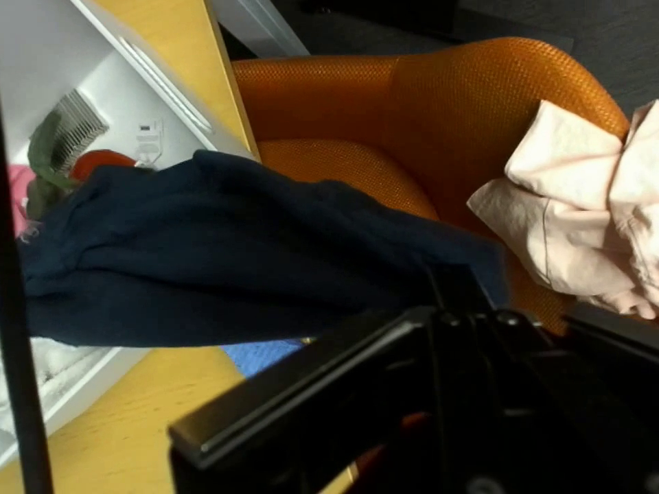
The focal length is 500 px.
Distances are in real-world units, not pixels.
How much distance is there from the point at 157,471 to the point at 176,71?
453mm

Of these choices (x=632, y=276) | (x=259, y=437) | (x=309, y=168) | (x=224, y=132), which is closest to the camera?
(x=259, y=437)

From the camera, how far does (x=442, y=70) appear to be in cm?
54.6

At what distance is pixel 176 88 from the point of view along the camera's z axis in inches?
17.22

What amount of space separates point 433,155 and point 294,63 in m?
0.218

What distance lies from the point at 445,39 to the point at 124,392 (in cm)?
110.0

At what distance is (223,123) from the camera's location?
21.39 inches

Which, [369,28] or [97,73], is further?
[369,28]

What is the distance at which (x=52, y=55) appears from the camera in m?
0.517

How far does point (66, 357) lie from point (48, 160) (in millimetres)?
222

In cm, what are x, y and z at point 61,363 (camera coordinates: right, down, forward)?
(-24.4, 10.7, 48.0)

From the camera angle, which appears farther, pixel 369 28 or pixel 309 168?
pixel 369 28

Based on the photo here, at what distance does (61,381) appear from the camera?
474mm

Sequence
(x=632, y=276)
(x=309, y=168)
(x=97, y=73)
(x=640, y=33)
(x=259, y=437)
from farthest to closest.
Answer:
1. (x=640, y=33)
2. (x=309, y=168)
3. (x=97, y=73)
4. (x=632, y=276)
5. (x=259, y=437)

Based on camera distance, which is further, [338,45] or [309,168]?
[338,45]

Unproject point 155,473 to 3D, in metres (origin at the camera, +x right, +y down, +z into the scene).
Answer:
(-0.199, 0.260, 0.595)

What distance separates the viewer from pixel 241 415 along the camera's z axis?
0.090 meters

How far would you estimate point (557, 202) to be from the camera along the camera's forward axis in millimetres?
446

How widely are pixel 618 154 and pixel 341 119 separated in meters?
0.397

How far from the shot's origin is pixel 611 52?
1.201 meters

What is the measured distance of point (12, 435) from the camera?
523 millimetres

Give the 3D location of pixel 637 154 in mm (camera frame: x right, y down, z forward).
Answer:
(265, -80, 416)

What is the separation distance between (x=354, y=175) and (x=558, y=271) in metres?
0.417
